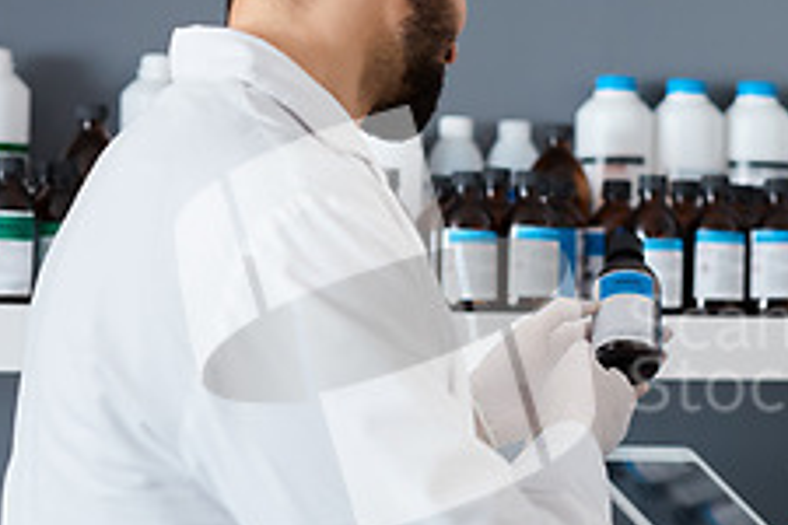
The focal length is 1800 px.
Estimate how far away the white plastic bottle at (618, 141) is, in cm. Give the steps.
Edges: (601, 74), (601, 204)
Real size ~ 13.2 cm
Size in pixels = 204 - 74 = 130 px
Distance = focal length * real size / size in pixels = 1800 * 13.2 / 130 = 182.8 cm
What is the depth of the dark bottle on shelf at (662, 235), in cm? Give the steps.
Edges: (641, 179), (683, 309)
Real size ~ 13.1 cm
Size in pixels = sqrt((683 - 641)**2 + (309 - 179)**2) = 137 px
Distance = focal length * real size / size in pixels = 1800 * 13.1 / 137 = 172.1 cm
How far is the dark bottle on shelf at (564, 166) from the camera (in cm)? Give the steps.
Edges: (556, 129), (588, 215)
Real size ~ 9.4 cm
Size in pixels = sqrt((588 - 556)**2 + (215 - 129)**2) = 92 px
Distance = focal length * real size / size in pixels = 1800 * 9.4 / 92 = 183.9 cm
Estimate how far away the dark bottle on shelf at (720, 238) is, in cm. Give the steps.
Edges: (720, 178), (720, 313)
Real size ~ 12.8 cm
Size in pixels = 313 - 178 = 135 px
Distance = focal length * real size / size in pixels = 1800 * 12.8 / 135 = 170.7 cm
